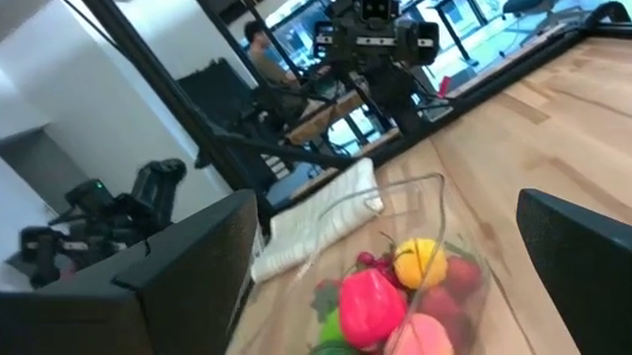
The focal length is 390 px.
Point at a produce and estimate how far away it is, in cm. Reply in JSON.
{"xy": [415, 252], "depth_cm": 34.8}
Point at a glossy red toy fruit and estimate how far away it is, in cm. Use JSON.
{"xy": [372, 303], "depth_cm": 31.0}
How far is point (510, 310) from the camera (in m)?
0.317
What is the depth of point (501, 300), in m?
0.330
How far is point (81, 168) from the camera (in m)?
3.968
